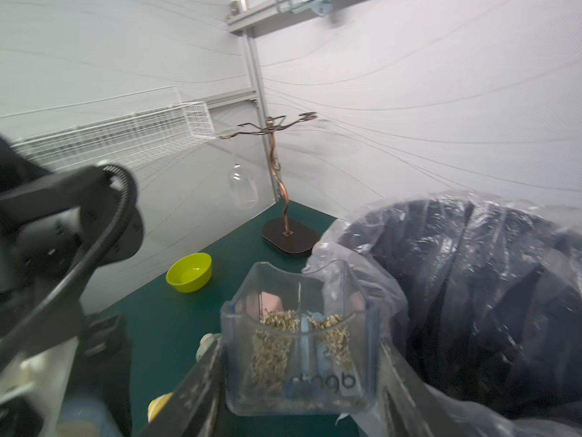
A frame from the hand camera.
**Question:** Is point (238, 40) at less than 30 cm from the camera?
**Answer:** no

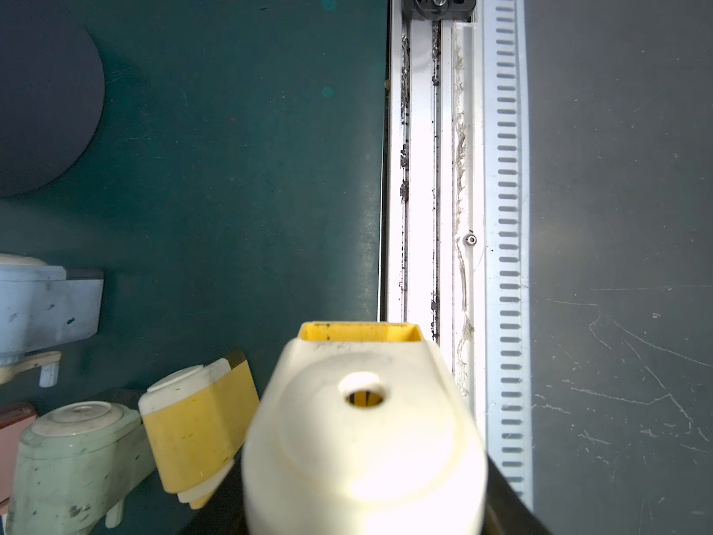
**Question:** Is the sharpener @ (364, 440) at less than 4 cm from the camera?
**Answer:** no

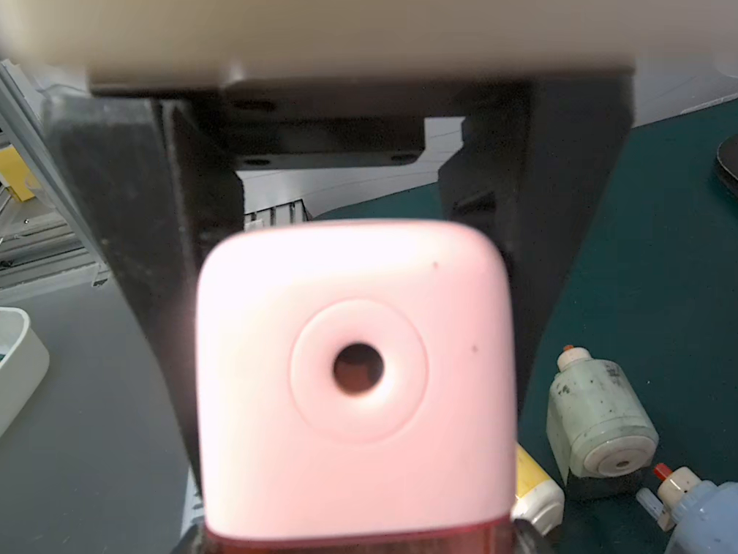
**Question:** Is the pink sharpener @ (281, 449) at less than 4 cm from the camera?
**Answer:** no

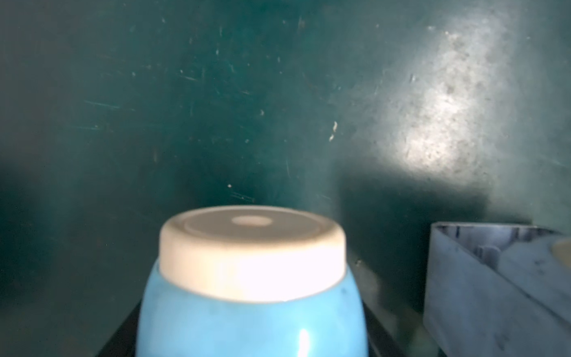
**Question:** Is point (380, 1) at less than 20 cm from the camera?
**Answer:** yes

